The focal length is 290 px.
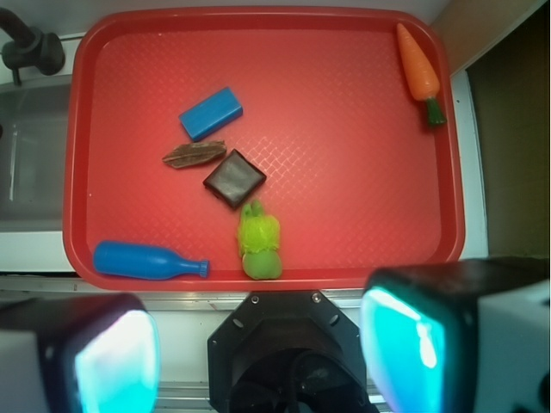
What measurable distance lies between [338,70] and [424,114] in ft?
0.344

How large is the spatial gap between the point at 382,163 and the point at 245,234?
0.161 meters

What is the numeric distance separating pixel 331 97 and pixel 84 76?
0.258 meters

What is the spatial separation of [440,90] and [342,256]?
0.206 metres

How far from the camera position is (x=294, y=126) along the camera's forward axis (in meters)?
0.296

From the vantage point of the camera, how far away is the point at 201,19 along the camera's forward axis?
0.287 m

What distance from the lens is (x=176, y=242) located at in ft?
0.935

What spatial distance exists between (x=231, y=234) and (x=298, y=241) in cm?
6.8

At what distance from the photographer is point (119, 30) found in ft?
0.930

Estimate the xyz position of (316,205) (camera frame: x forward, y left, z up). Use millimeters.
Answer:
(290, -56, 5)

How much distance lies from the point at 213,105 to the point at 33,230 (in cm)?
23.6

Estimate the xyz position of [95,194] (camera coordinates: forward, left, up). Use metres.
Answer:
(0.286, 0.172, 0.016)

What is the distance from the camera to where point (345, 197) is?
0.291m

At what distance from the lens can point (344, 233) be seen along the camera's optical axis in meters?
0.288

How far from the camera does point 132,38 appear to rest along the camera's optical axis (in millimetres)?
293

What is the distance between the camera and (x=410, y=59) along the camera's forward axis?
0.288 meters

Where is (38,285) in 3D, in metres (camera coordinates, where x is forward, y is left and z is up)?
(0.276, 0.231, -0.077)

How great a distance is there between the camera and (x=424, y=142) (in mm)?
296
